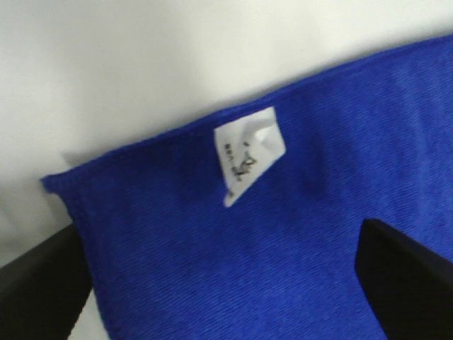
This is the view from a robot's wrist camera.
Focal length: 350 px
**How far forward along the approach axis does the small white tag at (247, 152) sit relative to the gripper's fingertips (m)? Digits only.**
0.010

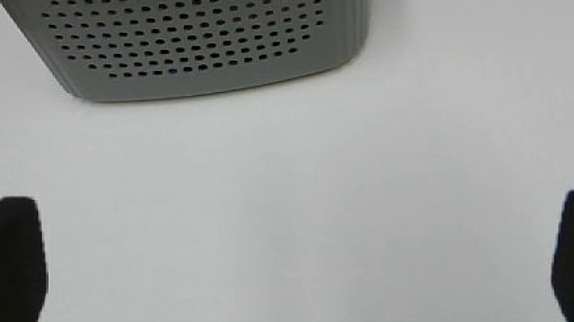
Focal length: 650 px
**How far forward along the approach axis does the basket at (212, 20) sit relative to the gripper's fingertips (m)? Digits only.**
0.279

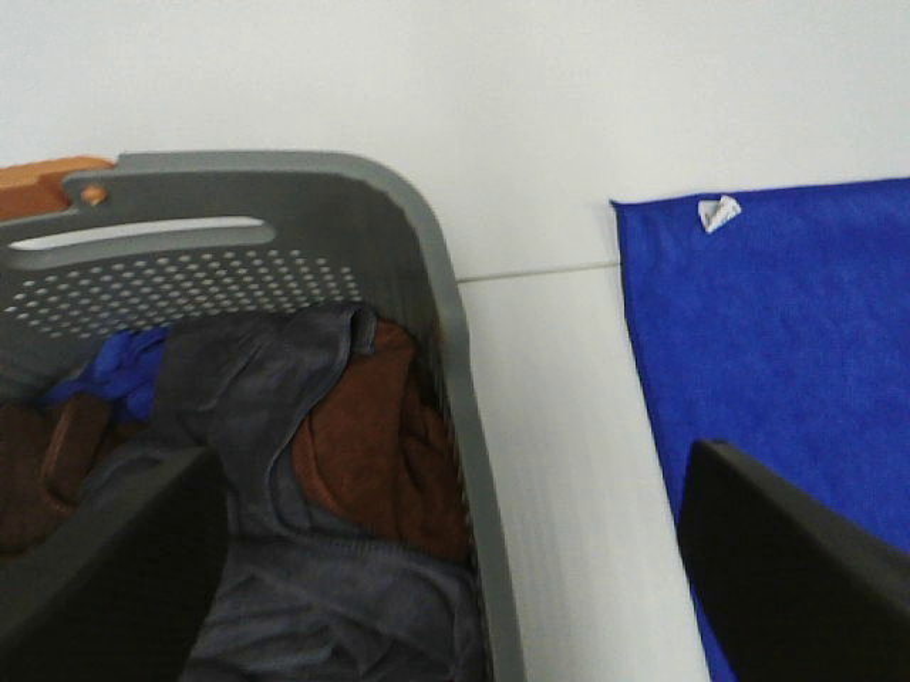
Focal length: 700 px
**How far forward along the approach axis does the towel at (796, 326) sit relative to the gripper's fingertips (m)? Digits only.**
0.300

